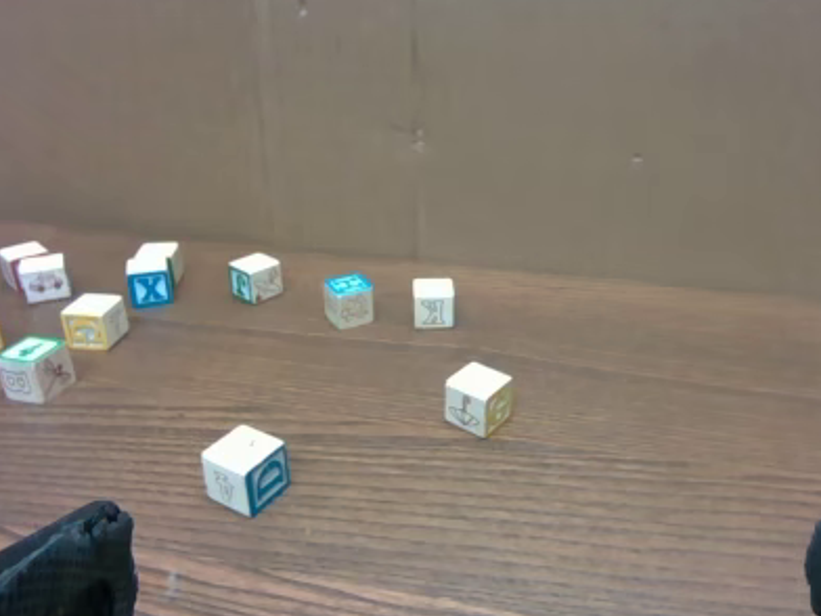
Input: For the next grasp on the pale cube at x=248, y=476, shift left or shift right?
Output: left
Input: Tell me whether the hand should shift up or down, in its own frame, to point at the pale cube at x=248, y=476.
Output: down
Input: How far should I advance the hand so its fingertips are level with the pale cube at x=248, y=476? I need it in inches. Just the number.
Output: 7.6
